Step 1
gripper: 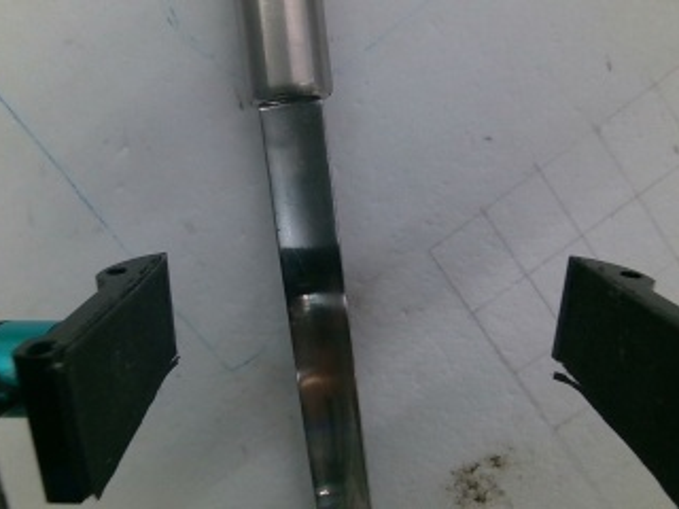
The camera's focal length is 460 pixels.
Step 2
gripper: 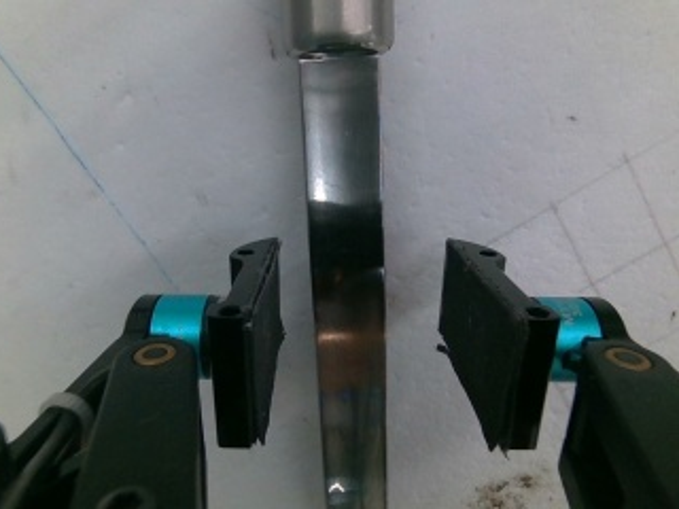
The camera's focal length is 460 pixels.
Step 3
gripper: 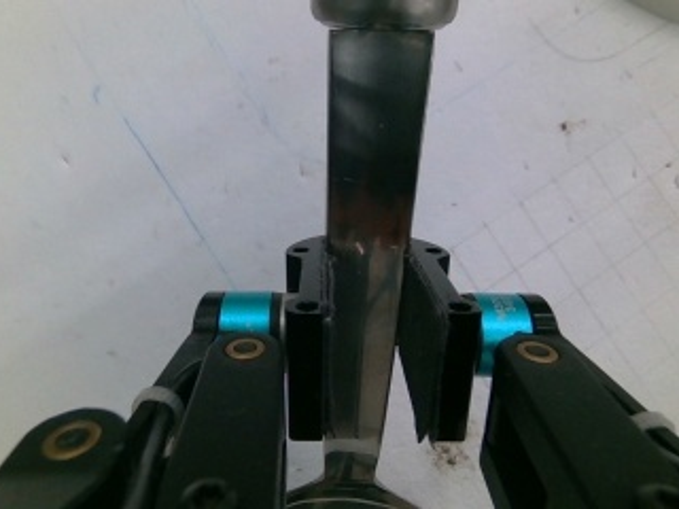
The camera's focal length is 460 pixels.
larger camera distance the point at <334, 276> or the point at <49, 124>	The point at <49, 124>.
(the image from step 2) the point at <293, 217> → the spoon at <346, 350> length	4 centimetres.
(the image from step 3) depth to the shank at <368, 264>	8 centimetres.
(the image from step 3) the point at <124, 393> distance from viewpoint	20 centimetres.
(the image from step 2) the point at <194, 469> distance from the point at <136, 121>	9 centimetres.
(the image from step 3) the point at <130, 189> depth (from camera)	21 centimetres.
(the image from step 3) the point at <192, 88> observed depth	21 centimetres.
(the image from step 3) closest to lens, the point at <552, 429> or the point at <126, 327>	The point at <552, 429>.
